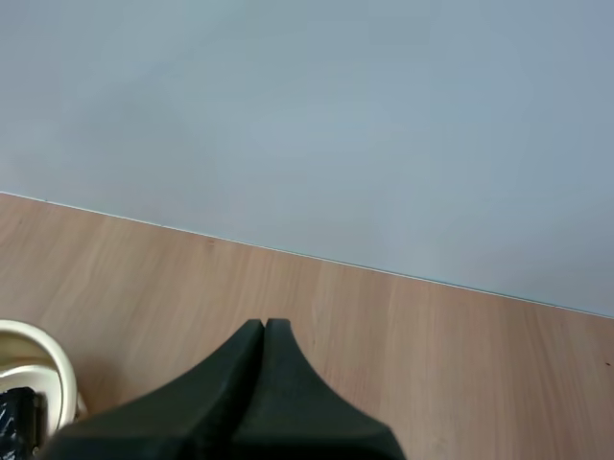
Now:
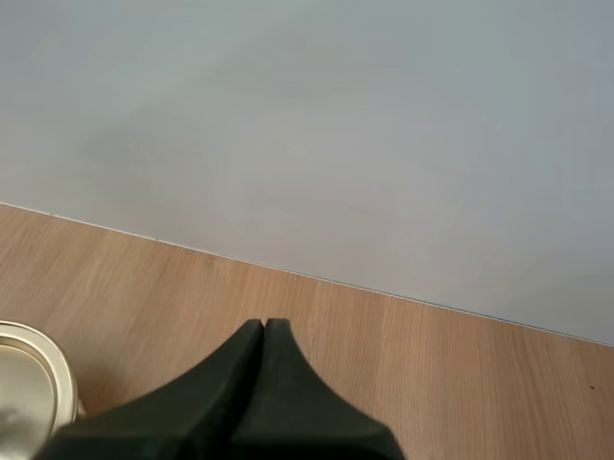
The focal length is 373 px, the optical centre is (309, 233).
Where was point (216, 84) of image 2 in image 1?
[204, 53]
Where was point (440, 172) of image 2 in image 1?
[448, 142]
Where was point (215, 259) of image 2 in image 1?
[216, 242]
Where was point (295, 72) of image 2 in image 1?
[288, 35]
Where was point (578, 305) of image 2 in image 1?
[594, 280]
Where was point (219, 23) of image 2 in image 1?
out of view
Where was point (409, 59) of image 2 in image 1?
[412, 14]
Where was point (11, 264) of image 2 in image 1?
[8, 253]
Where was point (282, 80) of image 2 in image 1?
[274, 44]
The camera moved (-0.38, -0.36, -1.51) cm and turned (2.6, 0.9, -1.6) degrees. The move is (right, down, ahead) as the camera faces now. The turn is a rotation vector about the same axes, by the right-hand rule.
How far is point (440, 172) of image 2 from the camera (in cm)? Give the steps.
In image 1: (448, 142)
Lens distortion: small
Corrected for the turn = (448, 142) rotated by (-2.6, -0.9, 1.6) degrees = (442, 164)
Disparity in y = 164 - 172 = -8 px, too small to triangulate
Depth by eye: about 28.0 cm
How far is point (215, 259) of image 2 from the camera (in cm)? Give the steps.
In image 1: (216, 242)
Lens distortion: small
Corrected for the turn = (216, 242) rotated by (-2.6, -0.9, 1.6) degrees = (209, 256)
Disparity in x = 209 - 215 = -6 px, too small to triangulate
Depth by eye: about 44.9 cm
